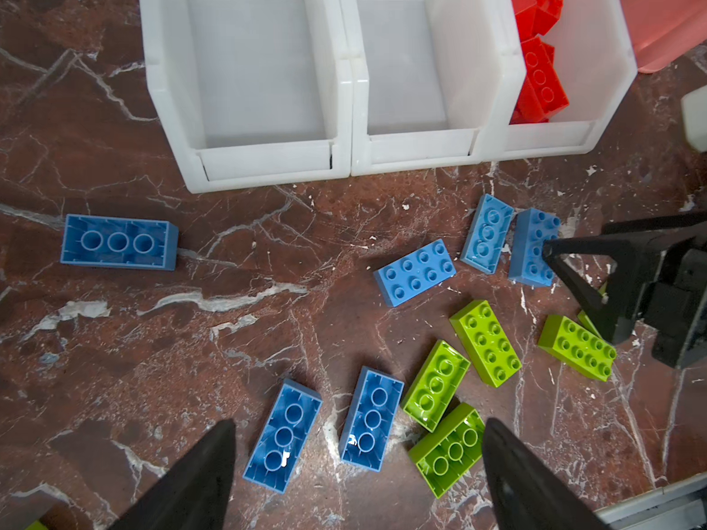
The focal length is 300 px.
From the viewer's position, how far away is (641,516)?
0.947 ft

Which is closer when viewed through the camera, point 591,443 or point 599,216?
point 591,443

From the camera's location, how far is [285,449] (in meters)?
0.222

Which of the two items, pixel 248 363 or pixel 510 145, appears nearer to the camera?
pixel 248 363

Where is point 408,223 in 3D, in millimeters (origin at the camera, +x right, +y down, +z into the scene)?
(51, -35, 279)

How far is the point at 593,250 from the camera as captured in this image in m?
0.196

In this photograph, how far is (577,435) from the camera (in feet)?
0.941

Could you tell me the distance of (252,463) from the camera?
0.711ft

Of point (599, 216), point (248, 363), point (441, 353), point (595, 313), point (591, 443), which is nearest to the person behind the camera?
point (595, 313)

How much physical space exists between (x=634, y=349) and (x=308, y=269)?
0.342m

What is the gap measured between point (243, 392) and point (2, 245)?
0.198m

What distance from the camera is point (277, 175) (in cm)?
22.8

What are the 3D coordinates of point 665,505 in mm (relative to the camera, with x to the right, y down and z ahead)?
(310, 223, 295)

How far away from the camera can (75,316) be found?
0.735 ft

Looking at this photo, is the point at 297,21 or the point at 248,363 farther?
the point at 297,21

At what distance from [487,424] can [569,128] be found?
0.286 metres

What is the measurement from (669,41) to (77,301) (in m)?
0.561

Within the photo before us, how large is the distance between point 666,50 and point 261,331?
0.461 m

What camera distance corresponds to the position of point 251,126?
0.260 metres

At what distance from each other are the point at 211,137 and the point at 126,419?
0.693 feet

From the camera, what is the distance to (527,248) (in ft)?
0.913

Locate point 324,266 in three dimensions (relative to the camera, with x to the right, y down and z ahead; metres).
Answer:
(-0.025, 0.001, 0.261)

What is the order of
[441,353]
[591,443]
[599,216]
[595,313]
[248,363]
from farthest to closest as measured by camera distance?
[599,216] > [591,443] > [441,353] > [248,363] > [595,313]
